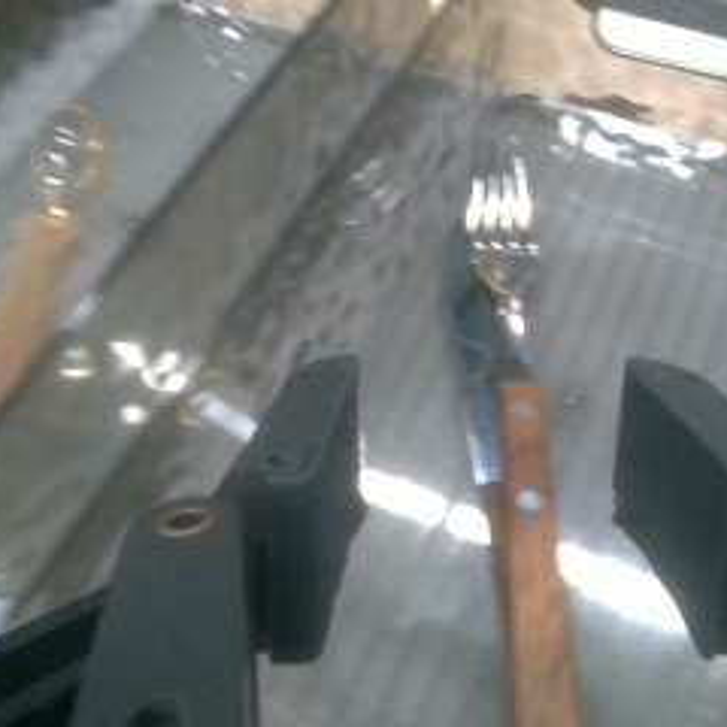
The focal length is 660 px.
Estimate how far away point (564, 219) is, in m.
0.250
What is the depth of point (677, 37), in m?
0.234
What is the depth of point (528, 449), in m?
0.182
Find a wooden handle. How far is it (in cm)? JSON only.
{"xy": [534, 507], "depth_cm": 17.4}
